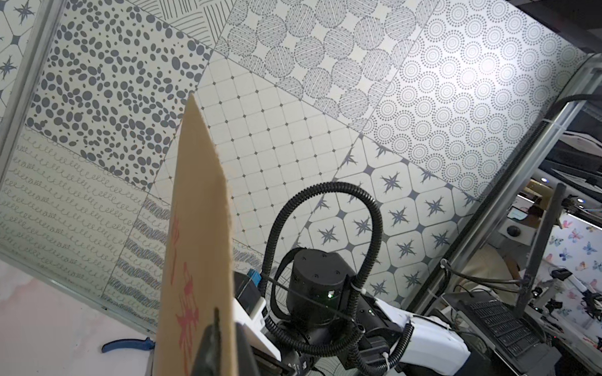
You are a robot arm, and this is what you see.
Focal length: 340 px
Input: What depth would a depth sensor at the camera report for point (68, 139)?
Output: approximately 67.0cm
Input: Point (419, 297) closer than point (94, 165)? Reply YES or NO.
Output: NO
Input: Compare the depth of point (158, 199) and point (444, 214); which is closer to the camera?
Output: point (158, 199)
